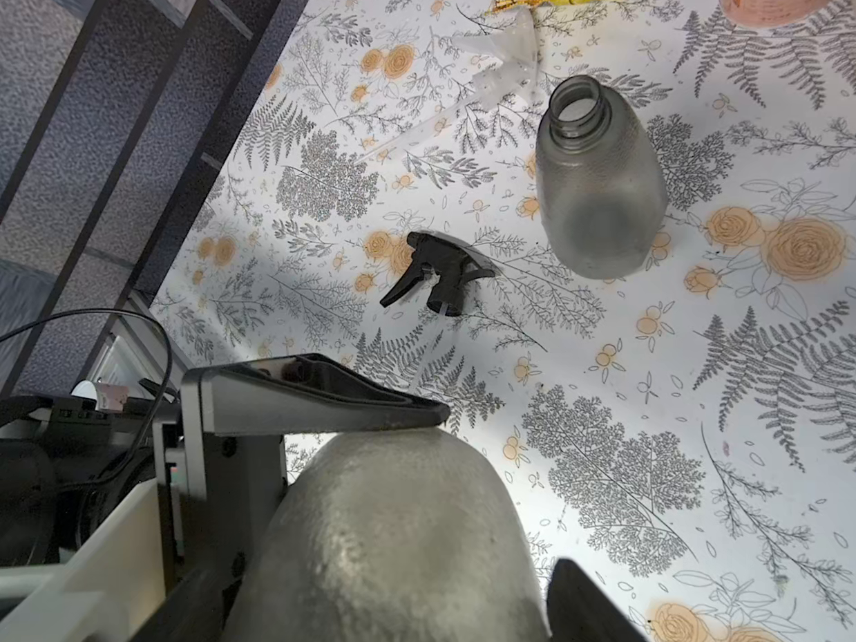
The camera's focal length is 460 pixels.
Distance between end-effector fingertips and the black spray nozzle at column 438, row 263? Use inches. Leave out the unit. 13.5
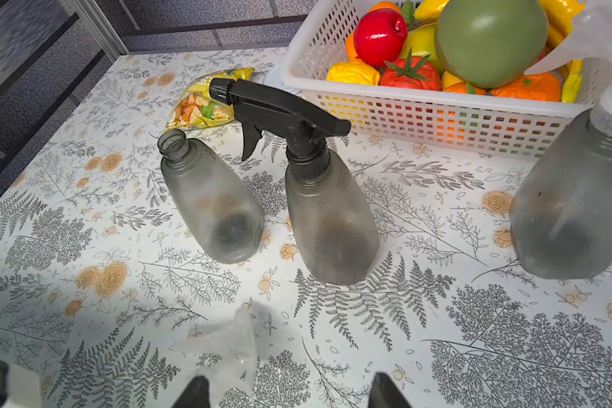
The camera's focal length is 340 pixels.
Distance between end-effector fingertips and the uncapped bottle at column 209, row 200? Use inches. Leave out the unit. 9.8
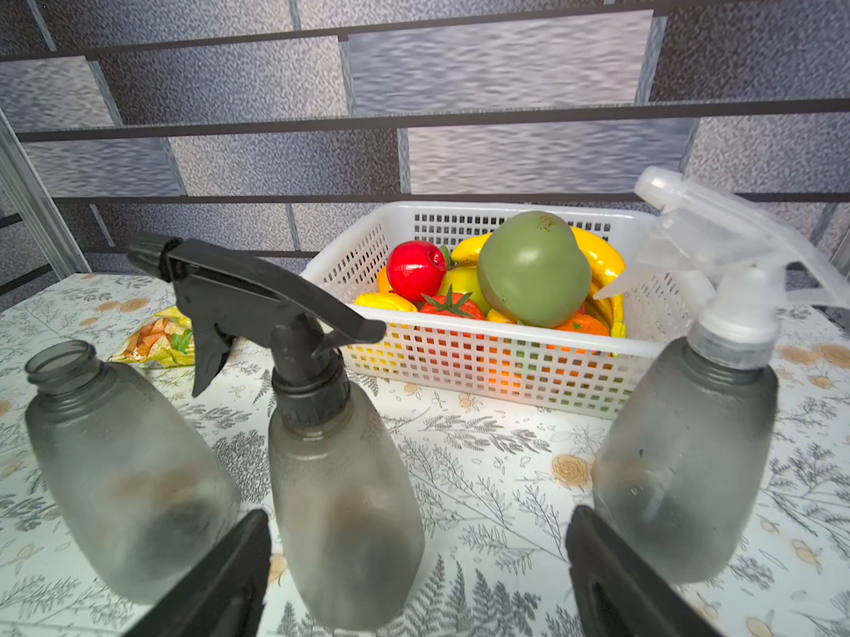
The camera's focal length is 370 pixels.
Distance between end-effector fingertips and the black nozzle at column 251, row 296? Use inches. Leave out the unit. 3.5
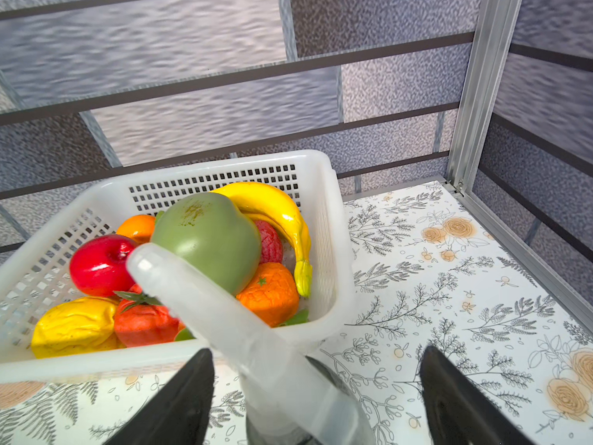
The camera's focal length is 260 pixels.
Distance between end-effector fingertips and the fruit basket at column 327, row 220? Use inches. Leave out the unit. 7.4
